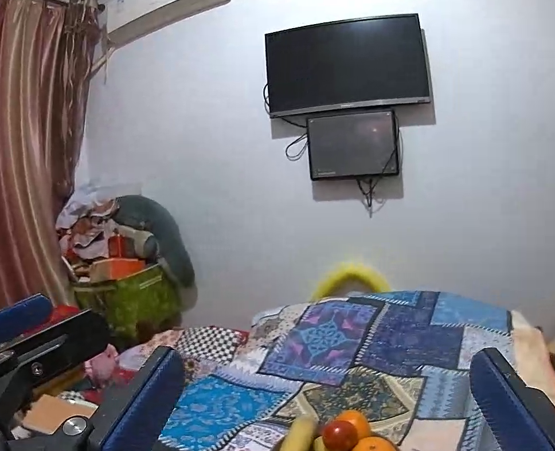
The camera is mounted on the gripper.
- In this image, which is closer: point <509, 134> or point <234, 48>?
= point <509, 134>
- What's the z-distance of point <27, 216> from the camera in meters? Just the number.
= 1.54
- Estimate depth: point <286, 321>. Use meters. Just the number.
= 0.90
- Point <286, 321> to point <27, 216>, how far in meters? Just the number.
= 1.53
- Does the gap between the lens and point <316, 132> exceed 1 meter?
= Yes.
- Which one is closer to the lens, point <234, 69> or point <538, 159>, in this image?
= point <538, 159>
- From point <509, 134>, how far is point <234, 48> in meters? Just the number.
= 1.40
